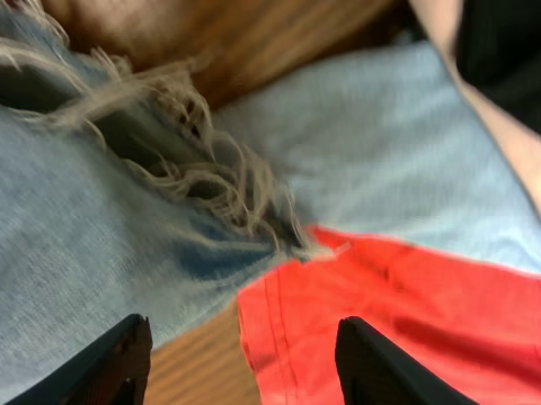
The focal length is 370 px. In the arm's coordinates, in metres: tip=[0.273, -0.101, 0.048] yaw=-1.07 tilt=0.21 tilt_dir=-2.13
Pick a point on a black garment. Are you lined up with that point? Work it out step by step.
Black garment: at (532, 41)
Where the gripper would land: (231, 237)
Gap right in the picture ~ 0.070 m
Gap up in the picture ~ 0.065 m
Picture right, in the arm's axes = (cos(yaw), sin(yaw)) = (cos(-1.07), sin(-1.07)) = (0.480, -0.877)
Picture up, in the arm's axes = (-sin(yaw), cos(yaw)) = (0.877, 0.480)
Move = gap right * picture right + gap up * picture up = 0.070 * (0.480, -0.877) + 0.065 * (0.877, 0.480) = (0.091, -0.030) m
Goal = tip + move = (0.273, -0.101) + (0.091, -0.030) = (0.364, -0.131) m
Distance to move = sqrt(0.091**2 + (-0.030)**2) = 0.096 m
Lined up (within 0.02 m)? 0.096 >= 0.02, so no
